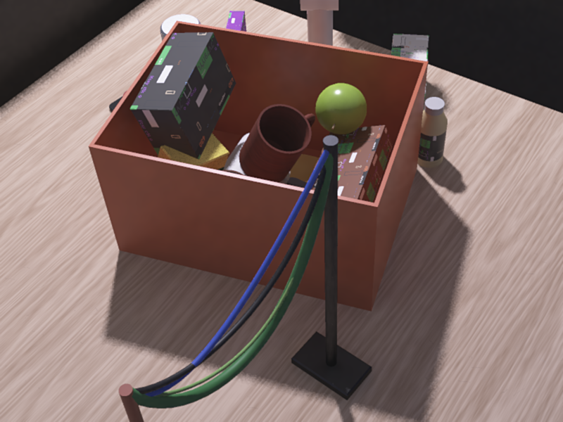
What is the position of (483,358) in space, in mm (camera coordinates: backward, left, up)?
(-1128, -274, -199)

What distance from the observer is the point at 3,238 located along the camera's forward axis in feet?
4.311

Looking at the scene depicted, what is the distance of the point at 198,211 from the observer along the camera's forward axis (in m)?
1.150

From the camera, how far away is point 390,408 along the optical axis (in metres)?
1.083

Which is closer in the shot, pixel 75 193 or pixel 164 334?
pixel 164 334

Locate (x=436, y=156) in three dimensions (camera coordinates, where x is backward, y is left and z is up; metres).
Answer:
(-1.360, -0.253, 0.089)

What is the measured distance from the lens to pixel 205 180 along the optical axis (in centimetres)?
109.7

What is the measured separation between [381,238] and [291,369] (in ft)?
0.708

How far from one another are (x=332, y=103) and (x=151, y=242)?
338 mm

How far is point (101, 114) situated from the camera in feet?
4.939

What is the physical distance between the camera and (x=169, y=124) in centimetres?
113.7

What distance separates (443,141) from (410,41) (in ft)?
0.706

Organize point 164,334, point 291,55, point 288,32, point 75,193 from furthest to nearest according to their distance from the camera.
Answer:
point 288,32 → point 75,193 → point 291,55 → point 164,334

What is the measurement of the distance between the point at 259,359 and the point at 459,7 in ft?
3.007

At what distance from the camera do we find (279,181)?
1230 millimetres

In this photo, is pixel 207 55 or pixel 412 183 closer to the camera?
pixel 207 55

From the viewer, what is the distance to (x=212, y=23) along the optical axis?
168.1cm
